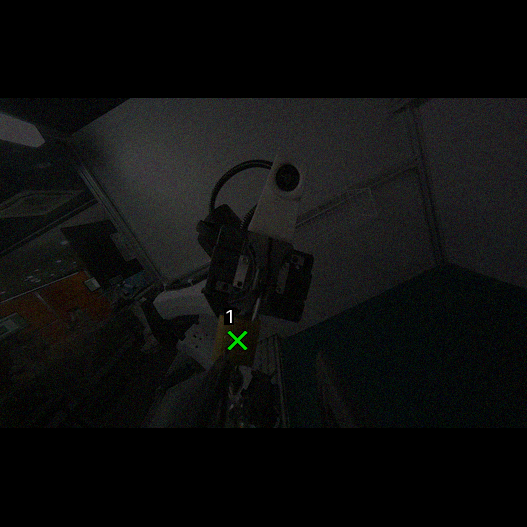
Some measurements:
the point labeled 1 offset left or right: 19 mm to the left.
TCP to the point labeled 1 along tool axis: 12 mm.
